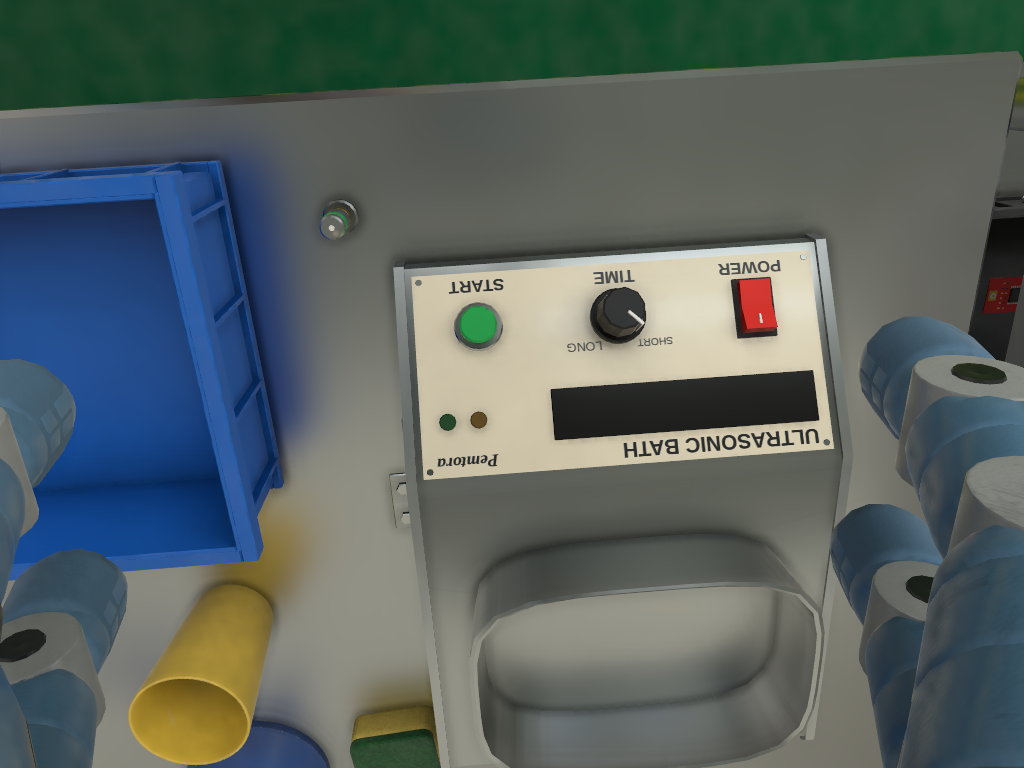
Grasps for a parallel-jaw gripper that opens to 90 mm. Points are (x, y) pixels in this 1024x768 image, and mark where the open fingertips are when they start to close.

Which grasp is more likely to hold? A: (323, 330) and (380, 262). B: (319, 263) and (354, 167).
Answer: B

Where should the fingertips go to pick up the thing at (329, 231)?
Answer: [[322, 242], [358, 194]]

